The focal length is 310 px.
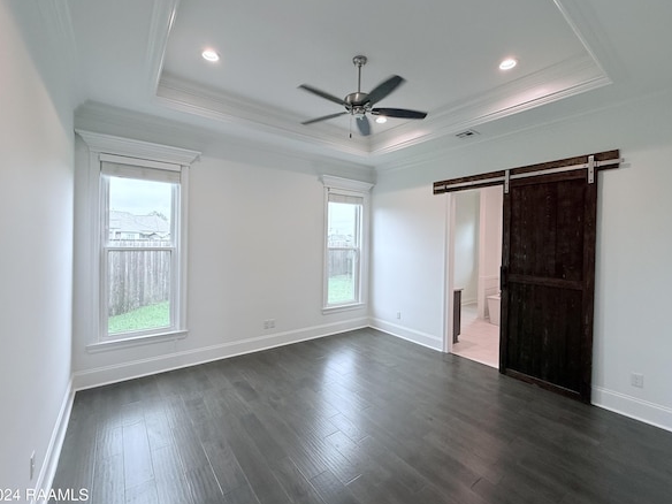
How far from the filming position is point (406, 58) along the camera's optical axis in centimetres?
255

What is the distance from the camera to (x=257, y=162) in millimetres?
4138

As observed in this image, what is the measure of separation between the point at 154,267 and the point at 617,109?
4.99 meters

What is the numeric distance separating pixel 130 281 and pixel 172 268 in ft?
1.37

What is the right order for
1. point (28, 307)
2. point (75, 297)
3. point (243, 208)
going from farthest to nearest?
point (243, 208) → point (75, 297) → point (28, 307)

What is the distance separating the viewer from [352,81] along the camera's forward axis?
2930 mm

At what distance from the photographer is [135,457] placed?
7.17 ft

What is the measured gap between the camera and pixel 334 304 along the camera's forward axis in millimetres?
5098

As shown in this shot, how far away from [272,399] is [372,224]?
133 inches

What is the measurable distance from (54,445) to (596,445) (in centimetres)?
387

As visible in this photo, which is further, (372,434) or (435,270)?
(435,270)

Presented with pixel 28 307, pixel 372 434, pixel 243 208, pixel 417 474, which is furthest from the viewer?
pixel 243 208

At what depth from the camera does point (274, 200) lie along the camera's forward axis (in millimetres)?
4315

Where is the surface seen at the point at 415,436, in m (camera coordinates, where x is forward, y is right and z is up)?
(2.43, 0.63, -1.44)

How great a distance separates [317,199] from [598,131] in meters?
3.41

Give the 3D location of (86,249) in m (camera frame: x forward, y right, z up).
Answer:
(3.08, -2.47, 0.03)

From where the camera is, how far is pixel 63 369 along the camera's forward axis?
2.59 m

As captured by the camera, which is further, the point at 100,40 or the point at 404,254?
the point at 404,254

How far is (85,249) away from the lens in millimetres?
3079

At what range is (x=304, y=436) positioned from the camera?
7.96ft

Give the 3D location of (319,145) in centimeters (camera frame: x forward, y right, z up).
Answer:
(416, -23, 147)

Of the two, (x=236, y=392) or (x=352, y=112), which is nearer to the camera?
(x=352, y=112)

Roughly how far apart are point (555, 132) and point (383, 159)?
225 cm
